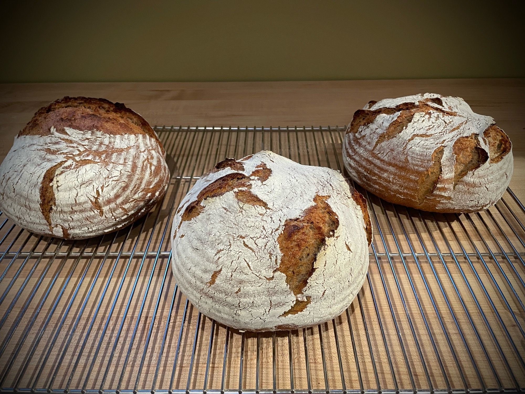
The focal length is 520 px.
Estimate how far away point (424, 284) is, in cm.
59.0
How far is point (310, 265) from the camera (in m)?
0.513
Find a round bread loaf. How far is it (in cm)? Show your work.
Location: (271, 243)
Edges: (171, 245), (370, 240)
Apparent size = sqrt((370 - 171)**2 + (245 - 240)**2) = 199 px
Physical size ~ 20.0 cm
Distance from the camera = focal length * physical size / apparent size = 520 * 20.0 / 199 = 52.3 cm
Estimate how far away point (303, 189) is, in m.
0.559
